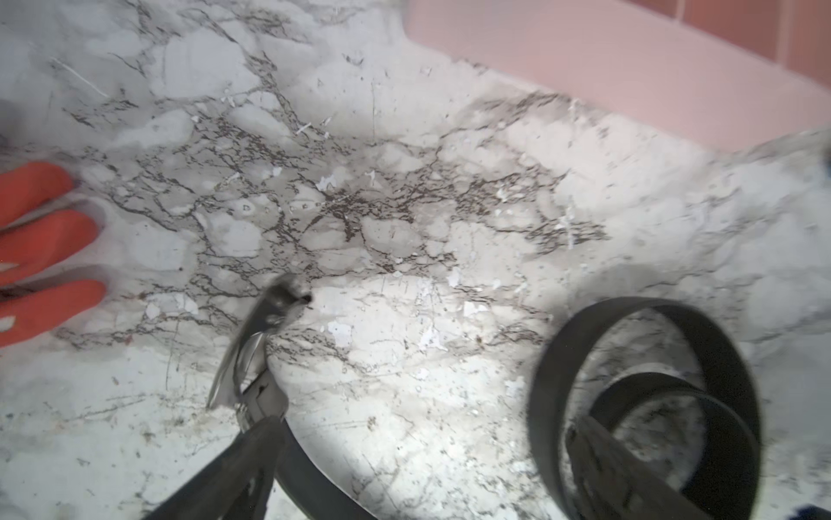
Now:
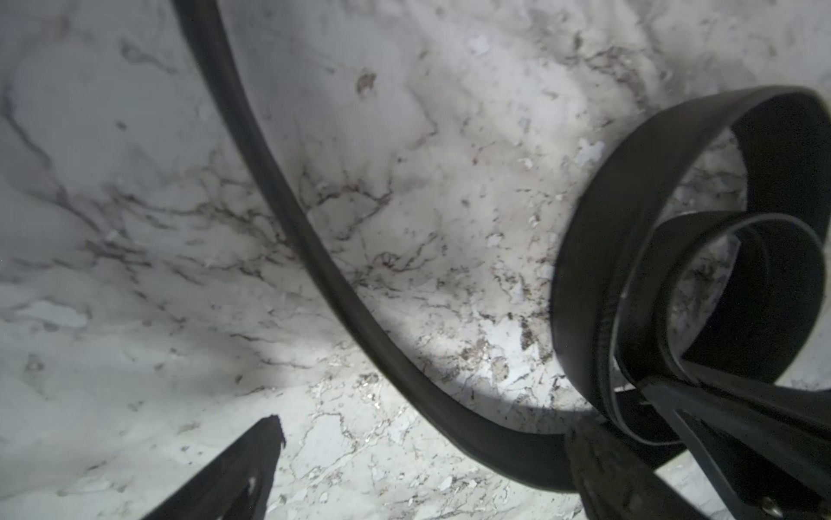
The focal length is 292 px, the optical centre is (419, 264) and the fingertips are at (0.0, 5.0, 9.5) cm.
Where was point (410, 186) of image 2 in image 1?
[408, 458]
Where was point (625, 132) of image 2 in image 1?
[536, 362]
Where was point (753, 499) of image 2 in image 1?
out of view
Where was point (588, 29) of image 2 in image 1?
[483, 330]
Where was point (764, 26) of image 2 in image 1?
[611, 251]
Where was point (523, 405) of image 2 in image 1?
out of view
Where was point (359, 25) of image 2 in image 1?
[362, 401]
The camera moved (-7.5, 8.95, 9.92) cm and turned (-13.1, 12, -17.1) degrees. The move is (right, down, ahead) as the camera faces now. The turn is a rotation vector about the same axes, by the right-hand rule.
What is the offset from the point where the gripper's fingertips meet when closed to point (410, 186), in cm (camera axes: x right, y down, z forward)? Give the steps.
Same point in image 1: (408, 458)
Lens distortion: small, but non-square pixels can throw off triangulation
Depth by eye ≈ 10.9 cm
Right of the camera = (x − centre x) × depth / focal length = (410 − 419) × 10.9 / 292 = -0.3 cm
Down from the camera = (y − centre y) × depth / focal length = (186 − 264) × 10.9 / 292 = -2.9 cm
Offset = (right, down, depth) − fingertips = (-0.3, -2.9, 10.9) − (0.0, 5.0, 9.5) = (-0.3, -7.9, 1.4) cm
Is that point where the fingertips would close? no
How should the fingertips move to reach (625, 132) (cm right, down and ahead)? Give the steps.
Same point in image 1: (536, 362)
Lens distortion: small
With the camera's turn undone = (536, 362) rotated by (13.1, -12, 17.1) degrees = (445, 308)
Disparity in x = 445 − 625 = -180 px
Pixels from centre = 445 − 419 = 26 px
Depth = (focal length × move right − pixels from centre × move ahead) / disparity = (292 × (-7.5) − 26 × 9.92) / (-180) = (-2190 − 257.92) / (-180) = -2447.92 / (-180) = 13.6 cm
Right of the camera ≈ 9.6 cm
Down from the camera ≈ -5.8 cm
Offset = (right, down, depth) − fingertips = (9.6, -5.8, 13.6) − (0.0, 5.0, 9.5) = (9.6, -10.8, 4.1) cm
Is that point where the fingertips would close? no
